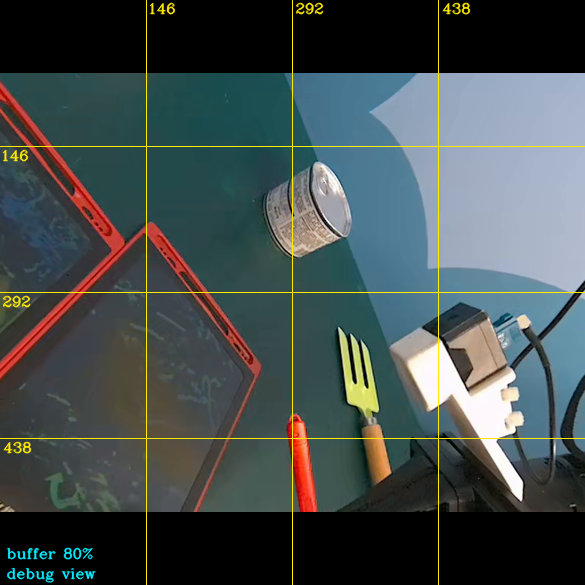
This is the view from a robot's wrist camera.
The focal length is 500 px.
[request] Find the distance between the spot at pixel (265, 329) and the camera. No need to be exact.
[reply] approx. 445 millimetres
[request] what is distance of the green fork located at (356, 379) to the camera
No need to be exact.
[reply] approx. 546 millimetres
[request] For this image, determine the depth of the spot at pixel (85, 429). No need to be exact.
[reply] approx. 279 millimetres
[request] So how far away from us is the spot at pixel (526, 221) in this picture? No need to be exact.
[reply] approx. 604 millimetres
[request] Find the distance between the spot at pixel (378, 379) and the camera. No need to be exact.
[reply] approx. 608 millimetres
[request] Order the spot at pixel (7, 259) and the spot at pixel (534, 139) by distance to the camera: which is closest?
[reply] the spot at pixel (7, 259)
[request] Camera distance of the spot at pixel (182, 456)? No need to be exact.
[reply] approx. 327 millimetres
